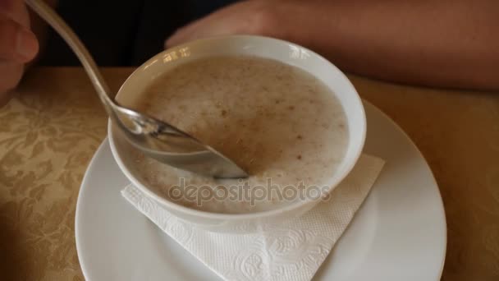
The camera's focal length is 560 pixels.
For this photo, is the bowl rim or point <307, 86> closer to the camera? the bowl rim
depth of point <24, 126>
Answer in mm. 369 millimeters
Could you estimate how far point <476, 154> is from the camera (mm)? 356 millimeters
